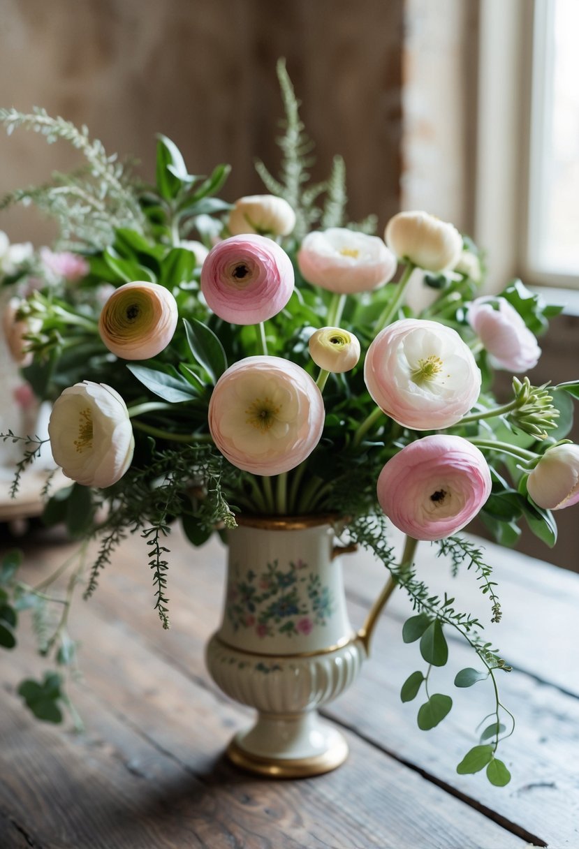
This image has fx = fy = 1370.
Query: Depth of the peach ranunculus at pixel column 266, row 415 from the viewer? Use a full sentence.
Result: The peach ranunculus at pixel column 266, row 415 is at a depth of 777 millimetres.
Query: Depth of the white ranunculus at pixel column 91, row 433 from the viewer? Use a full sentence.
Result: The white ranunculus at pixel column 91, row 433 is at a depth of 795 millimetres.
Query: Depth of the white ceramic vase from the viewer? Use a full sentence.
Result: The white ceramic vase is at a depth of 930 millimetres.
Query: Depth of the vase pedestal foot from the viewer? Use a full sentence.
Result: The vase pedestal foot is at a depth of 971 millimetres.
